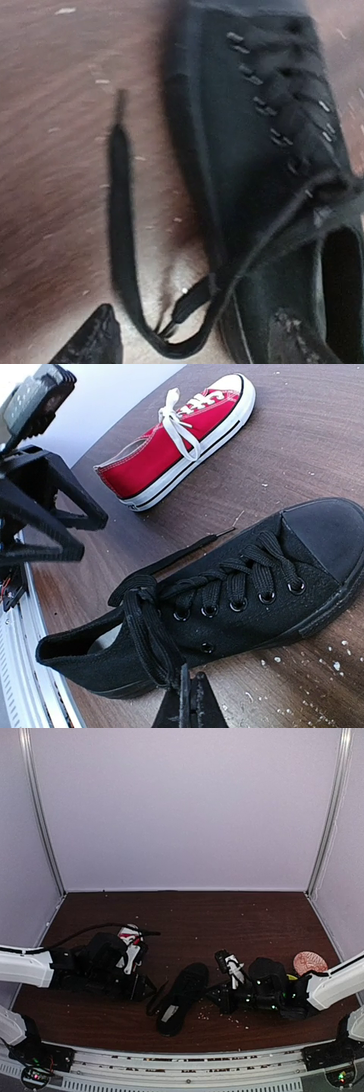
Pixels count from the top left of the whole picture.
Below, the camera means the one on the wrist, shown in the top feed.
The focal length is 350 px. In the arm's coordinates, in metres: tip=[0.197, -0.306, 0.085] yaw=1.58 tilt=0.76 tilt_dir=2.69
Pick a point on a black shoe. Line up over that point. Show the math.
Black shoe: pixel (267, 160)
Where the gripper would land: (135, 281)
Offset right in the image ≈ 0.049 m
Offset up in the image ≈ 0.058 m
Image right, in the arm's axes = (cos(yaw), sin(yaw)) = (cos(1.58), sin(1.58)) = (-0.009, 1.000)
Image up, in the arm's axes = (-sin(yaw), cos(yaw)) = (-1.000, -0.009)
Move = offset right × image right + offset up × image up = 0.049 × (-0.009, 1.000) + 0.058 × (-1.000, -0.009) = (-0.058, 0.048) m
New position = tip + move = (0.197, -0.306) + (-0.058, 0.048) = (0.139, -0.258) m
Length of the move = √((-0.058)² + 0.048²) = 0.075 m
Already lined up (within 0.02 m)? 0.075 ≥ 0.02, so no
